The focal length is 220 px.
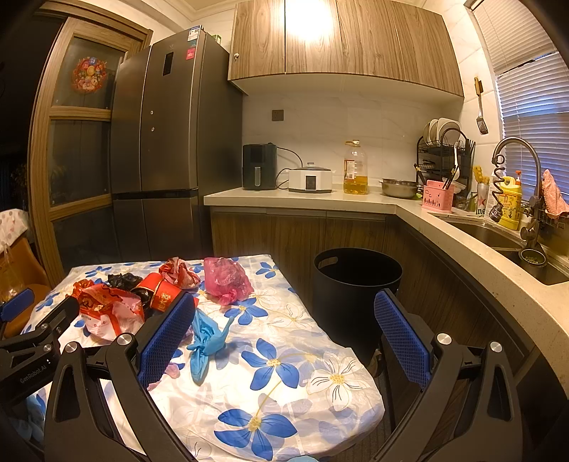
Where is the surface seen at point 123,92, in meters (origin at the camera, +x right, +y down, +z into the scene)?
(-1.027, -0.900, 0.906)

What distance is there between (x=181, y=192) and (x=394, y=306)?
1.11m

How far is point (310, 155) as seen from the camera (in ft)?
4.92

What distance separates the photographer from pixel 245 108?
1487mm

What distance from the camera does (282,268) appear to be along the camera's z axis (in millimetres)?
1157

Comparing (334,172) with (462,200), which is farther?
(334,172)

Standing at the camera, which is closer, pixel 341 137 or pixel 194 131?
pixel 194 131

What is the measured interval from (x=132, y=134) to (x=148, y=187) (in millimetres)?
358

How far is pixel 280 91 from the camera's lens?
4.502 feet

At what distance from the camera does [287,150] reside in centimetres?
151.8

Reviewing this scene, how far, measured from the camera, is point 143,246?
1.17 m

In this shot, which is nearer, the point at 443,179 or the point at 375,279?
the point at 375,279

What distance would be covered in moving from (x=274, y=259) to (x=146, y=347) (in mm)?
1091

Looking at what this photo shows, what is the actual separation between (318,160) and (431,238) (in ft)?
3.62

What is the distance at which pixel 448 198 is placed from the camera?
77.9 centimetres

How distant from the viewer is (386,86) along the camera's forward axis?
3.491 feet

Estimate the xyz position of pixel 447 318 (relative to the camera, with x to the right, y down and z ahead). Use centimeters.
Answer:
(43.6, 22.8, 43.0)

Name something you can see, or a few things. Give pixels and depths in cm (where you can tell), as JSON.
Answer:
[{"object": "blue bag", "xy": [204, 341], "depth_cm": 31.4}, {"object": "bin", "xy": [355, 284]}, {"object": "counter", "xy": [320, 200], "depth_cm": 101.2}]
